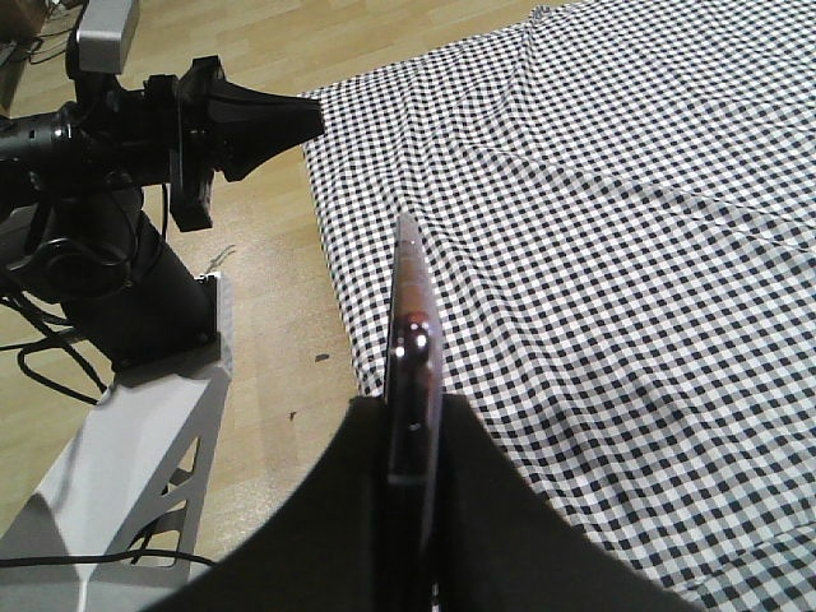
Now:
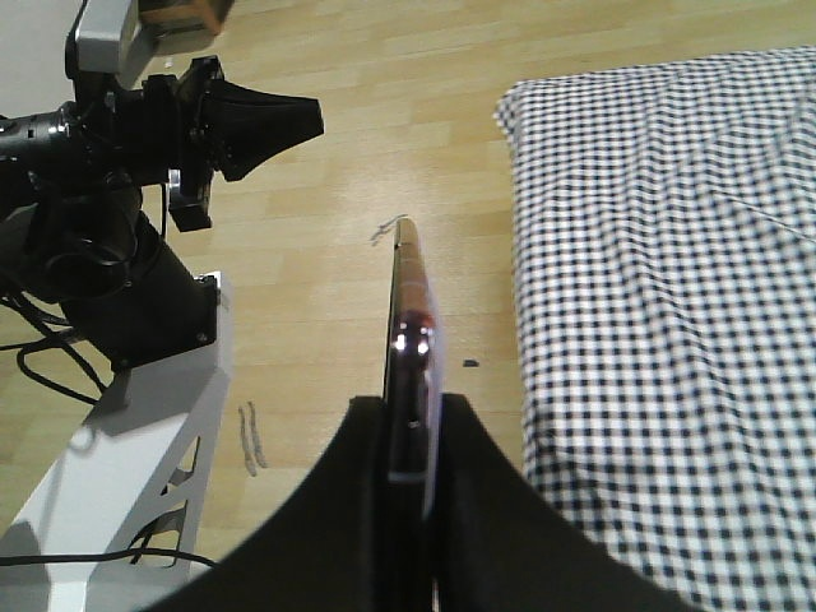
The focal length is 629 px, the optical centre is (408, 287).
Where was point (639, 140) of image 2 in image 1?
[401, 119]
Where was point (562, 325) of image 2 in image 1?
[365, 274]
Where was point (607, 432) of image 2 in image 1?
hidden
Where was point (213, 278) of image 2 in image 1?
moved
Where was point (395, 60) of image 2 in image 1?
hidden
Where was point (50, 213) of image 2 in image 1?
moved
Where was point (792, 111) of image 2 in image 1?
[511, 71]
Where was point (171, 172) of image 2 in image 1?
moved
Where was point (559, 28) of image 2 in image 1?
[339, 55]
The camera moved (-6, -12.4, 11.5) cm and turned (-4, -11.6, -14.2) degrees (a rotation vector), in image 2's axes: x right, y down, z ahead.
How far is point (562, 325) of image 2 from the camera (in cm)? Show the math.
In image 1: (365, 274)
Lens distortion: small
Corrected for the turn = (365, 274) rotated by (4, 11.6, 14.2) degrees = (502, 236)
Shift in y = 236 - 325 = -89 px
Pixels from centre = 236 - 287 = -51 px
Depth = (focal length · move down - pixels from centre · move ahead) / shift = (629 · (-12.4) - (-51) · 11.5) / (-89) = (-7799.6 - (-586.5)) / (-89) = -7213.1 / (-89) = 81.0 cm
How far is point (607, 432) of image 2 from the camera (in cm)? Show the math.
In image 1: hidden, so can't triangulate
Depth ≈ 70.7 cm
